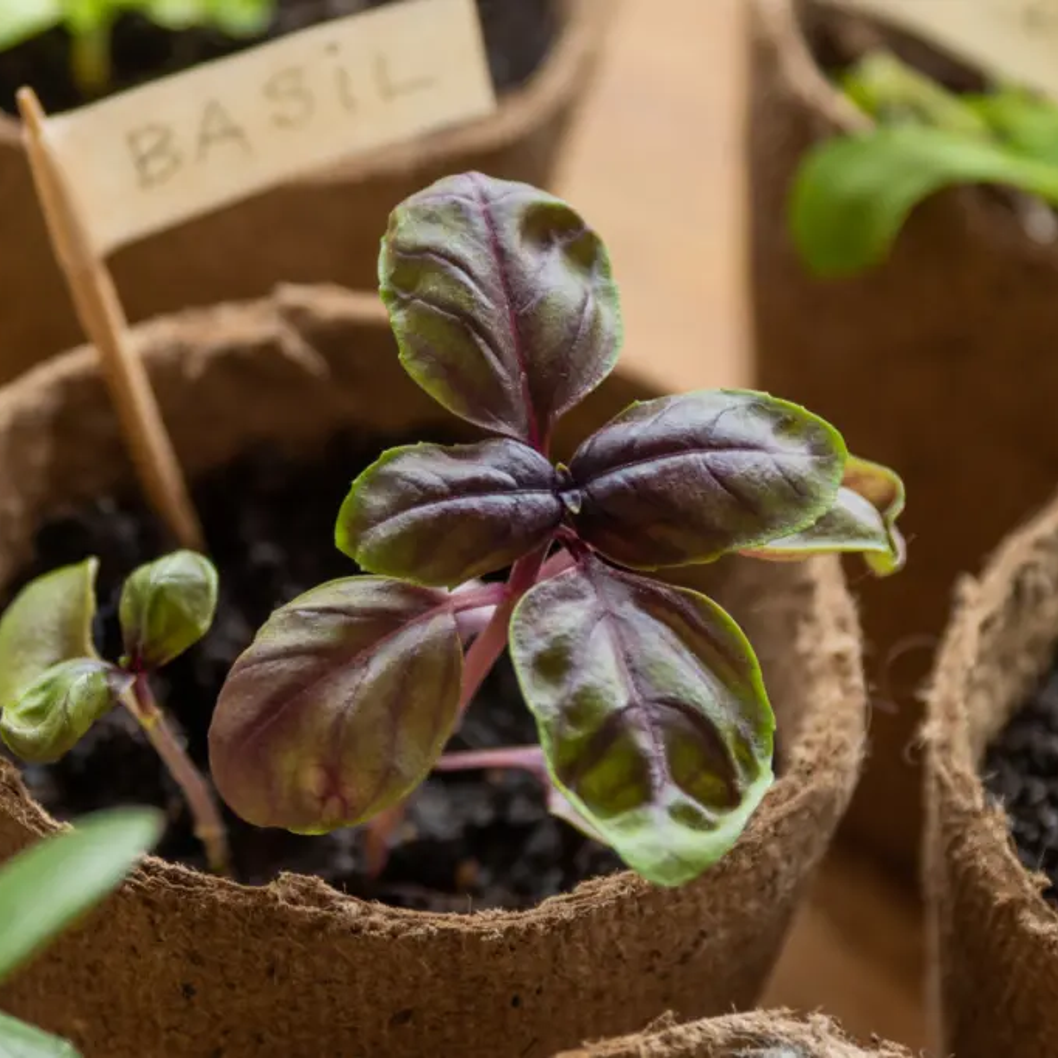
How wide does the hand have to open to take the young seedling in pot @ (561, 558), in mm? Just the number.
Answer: 44
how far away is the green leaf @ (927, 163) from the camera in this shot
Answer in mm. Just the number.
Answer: 267
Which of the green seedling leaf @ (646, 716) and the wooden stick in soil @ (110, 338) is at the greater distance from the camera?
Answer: wooden stick in soil
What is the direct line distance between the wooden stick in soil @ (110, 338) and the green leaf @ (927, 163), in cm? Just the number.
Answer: 8.9
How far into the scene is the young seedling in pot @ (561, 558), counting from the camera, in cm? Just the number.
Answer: 19.4
